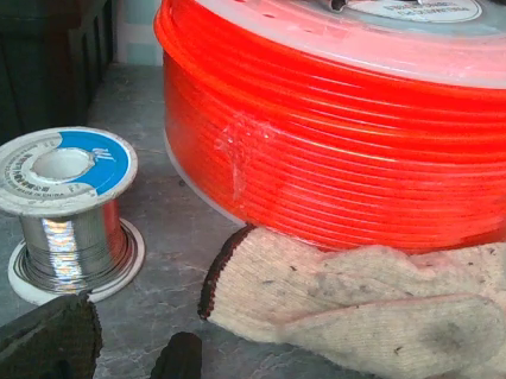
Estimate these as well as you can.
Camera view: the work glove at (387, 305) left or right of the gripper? right
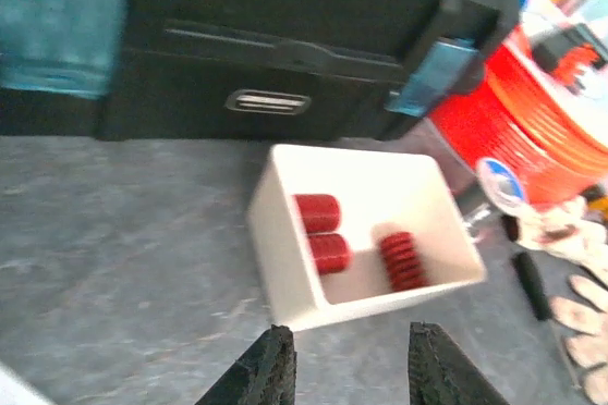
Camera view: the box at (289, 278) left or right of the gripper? left
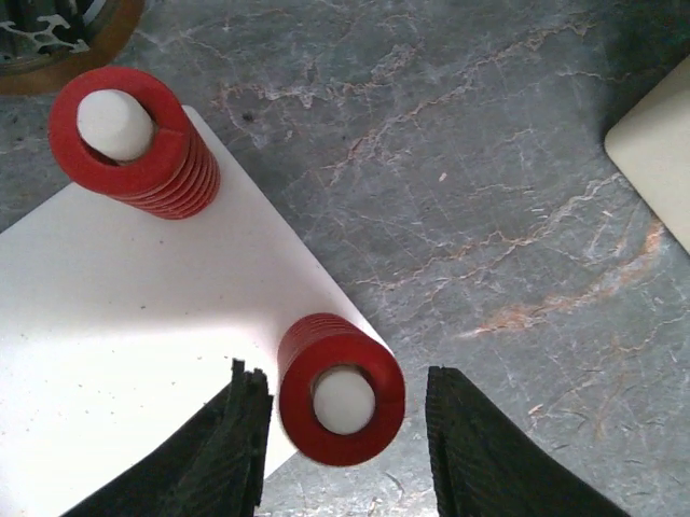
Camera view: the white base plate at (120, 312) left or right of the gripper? left
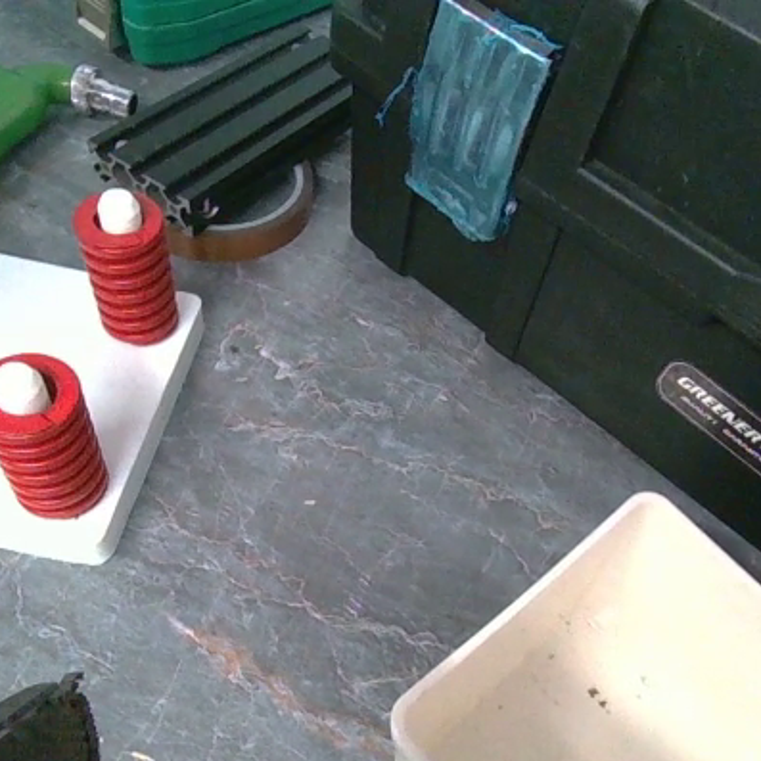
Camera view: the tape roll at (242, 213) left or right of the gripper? left
